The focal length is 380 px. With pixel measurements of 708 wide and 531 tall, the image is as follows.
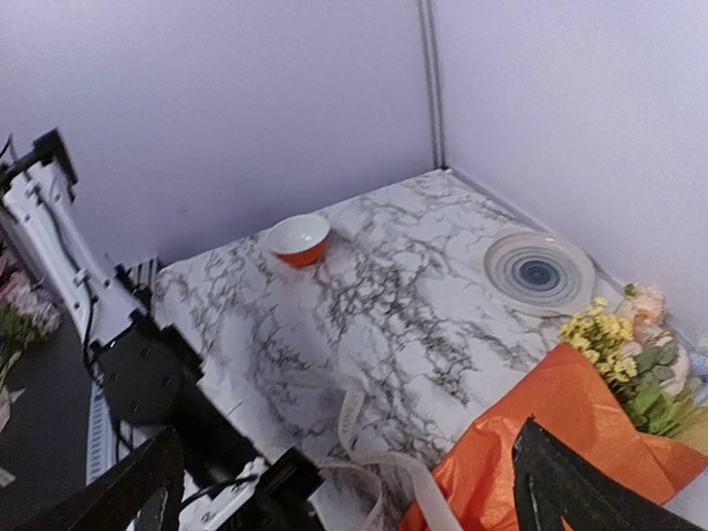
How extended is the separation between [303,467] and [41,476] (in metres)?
0.491

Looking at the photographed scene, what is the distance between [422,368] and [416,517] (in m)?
0.203

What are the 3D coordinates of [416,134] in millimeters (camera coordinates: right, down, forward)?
(176, -313, 891)

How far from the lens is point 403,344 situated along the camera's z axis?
51.0cm

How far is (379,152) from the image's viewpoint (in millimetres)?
880

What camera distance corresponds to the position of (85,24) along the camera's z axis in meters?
0.498

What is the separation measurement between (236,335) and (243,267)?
0.180 metres

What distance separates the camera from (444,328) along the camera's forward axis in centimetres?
51.9

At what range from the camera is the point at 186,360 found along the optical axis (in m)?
0.300

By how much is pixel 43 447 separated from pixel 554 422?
0.721 m

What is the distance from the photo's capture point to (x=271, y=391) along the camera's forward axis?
1.589 feet

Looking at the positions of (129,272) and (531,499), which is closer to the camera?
(531,499)

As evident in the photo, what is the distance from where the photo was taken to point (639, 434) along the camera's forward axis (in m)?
0.257

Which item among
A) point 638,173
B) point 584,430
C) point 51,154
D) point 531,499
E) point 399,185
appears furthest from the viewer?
point 399,185

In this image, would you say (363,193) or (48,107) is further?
(363,193)

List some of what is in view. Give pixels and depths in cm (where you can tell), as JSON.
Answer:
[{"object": "loose ribbon", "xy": [389, 462], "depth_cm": 37.9}, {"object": "paper", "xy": [553, 426]}, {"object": "small orange bowl", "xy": [299, 238]}]

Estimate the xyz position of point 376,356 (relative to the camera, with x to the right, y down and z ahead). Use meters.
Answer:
(0.043, 0.127, 0.501)

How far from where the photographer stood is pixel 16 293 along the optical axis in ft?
1.973
